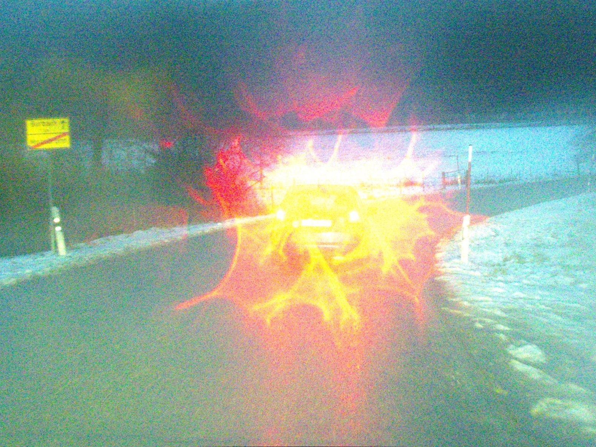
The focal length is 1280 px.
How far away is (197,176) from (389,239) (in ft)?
72.1

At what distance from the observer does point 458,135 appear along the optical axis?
78.9 ft

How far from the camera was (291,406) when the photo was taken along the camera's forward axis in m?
9.29

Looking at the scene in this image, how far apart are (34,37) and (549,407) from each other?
17222mm

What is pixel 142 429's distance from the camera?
8300 mm

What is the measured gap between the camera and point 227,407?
894 cm

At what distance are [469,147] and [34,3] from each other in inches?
344

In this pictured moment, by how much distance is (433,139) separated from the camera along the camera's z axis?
24.1m

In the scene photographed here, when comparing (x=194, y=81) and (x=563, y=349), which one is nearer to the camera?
(x=563, y=349)

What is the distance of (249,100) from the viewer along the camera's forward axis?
47.8m

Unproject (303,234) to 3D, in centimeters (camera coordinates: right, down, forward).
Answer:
(9, 18, 2169)

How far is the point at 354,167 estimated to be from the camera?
21638mm

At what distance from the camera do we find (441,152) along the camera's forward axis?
23963 mm

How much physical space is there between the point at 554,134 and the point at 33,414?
1677 cm

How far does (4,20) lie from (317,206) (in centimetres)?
747

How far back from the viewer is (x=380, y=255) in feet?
70.5

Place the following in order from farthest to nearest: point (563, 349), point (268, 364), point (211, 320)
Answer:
point (211, 320) > point (563, 349) > point (268, 364)

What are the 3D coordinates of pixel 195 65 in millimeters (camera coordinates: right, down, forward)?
(-3936, -6014, 48833)

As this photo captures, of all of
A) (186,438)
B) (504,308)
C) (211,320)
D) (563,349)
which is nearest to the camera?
(186,438)

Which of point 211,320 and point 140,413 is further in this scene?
point 211,320

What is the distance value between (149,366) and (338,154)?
11098 millimetres

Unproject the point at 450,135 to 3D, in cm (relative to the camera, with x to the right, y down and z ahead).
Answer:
(287, -165, 2410)

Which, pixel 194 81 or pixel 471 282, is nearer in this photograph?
pixel 471 282
